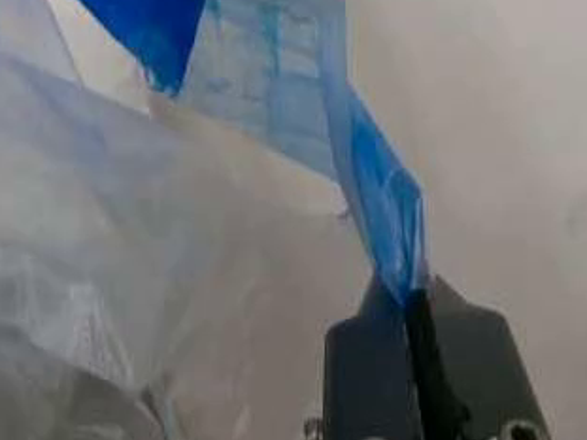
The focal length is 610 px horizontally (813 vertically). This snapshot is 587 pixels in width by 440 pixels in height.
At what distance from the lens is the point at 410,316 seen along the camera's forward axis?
12.0 centimetres

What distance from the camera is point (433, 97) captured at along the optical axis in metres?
0.298

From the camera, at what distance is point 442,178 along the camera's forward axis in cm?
30.5

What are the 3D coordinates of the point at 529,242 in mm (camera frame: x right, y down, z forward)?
(120, 9, 303)

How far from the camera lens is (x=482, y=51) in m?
0.289

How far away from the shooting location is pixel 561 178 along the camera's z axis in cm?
29.4

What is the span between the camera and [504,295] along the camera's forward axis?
0.311m

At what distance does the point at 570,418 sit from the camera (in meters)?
0.318

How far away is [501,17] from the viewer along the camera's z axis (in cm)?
28.4

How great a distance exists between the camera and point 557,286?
305 mm
